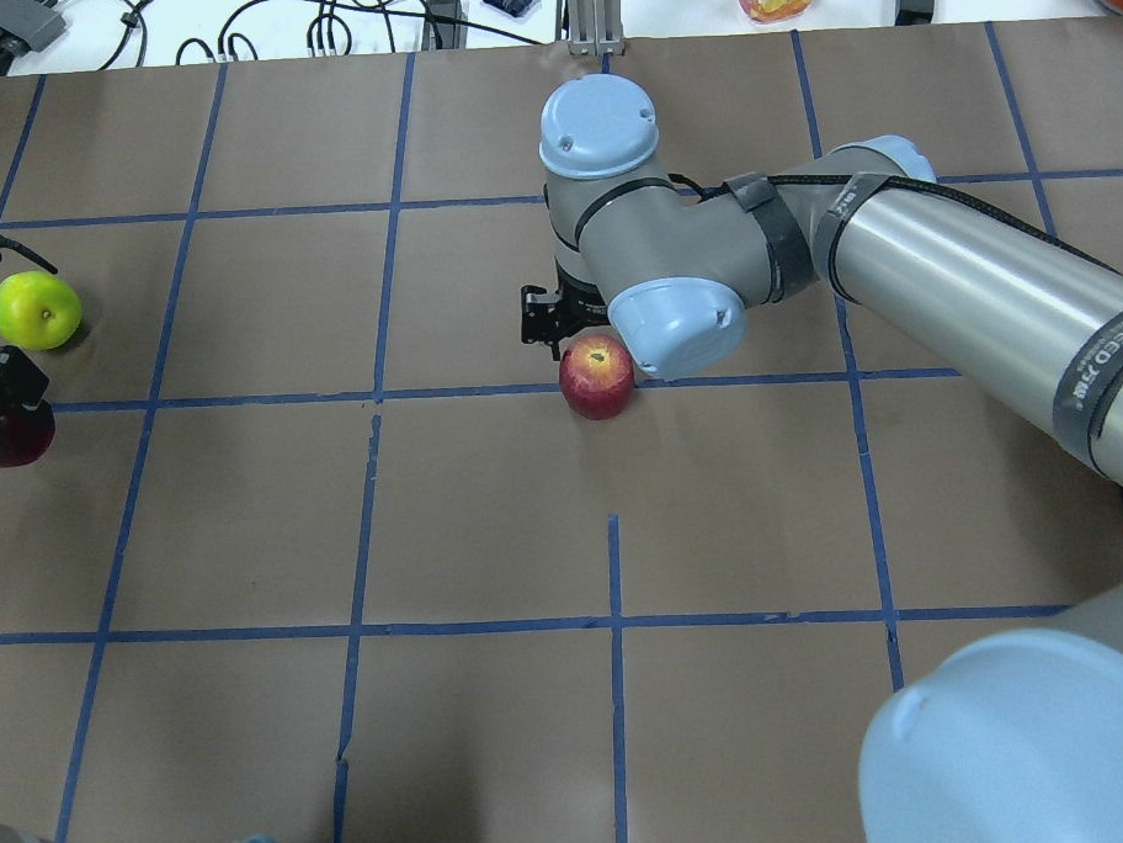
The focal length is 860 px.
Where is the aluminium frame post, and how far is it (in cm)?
(589, 14), 100.7 cm
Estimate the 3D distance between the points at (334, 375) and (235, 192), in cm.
28.3
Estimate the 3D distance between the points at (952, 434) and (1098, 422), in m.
0.516
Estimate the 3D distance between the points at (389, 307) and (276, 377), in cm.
14.0
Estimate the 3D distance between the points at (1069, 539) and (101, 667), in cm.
90.4
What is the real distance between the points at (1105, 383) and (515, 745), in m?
0.573
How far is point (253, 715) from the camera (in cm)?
76.8
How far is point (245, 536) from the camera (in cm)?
83.6
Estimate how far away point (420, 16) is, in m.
1.197
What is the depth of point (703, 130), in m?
1.013
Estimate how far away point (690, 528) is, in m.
0.815
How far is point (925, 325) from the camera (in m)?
0.444
